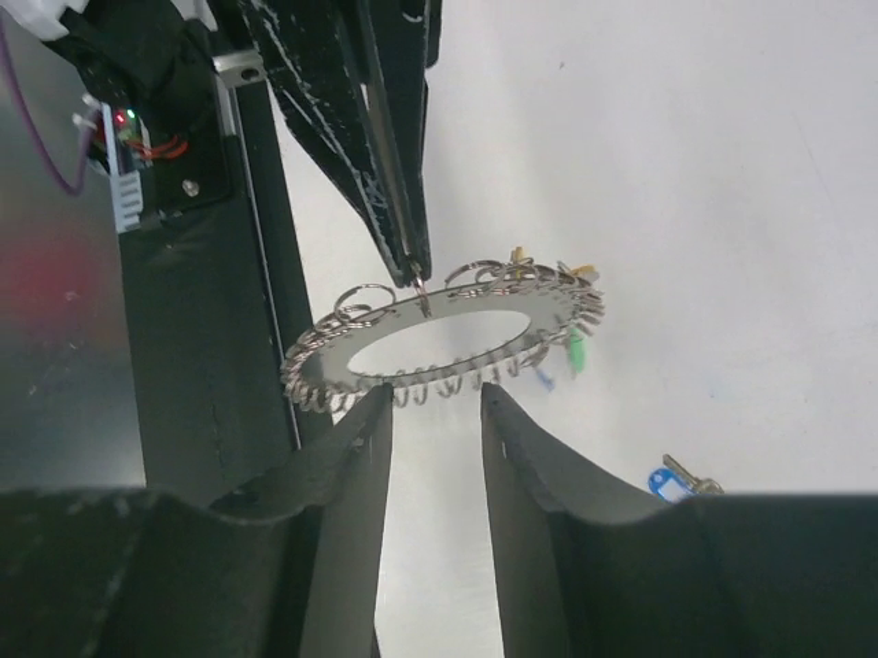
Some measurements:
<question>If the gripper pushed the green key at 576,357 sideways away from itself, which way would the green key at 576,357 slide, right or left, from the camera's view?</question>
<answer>Right.</answer>
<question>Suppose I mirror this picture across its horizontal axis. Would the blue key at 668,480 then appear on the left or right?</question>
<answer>Right.</answer>
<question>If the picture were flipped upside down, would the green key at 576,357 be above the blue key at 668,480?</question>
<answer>No.</answer>
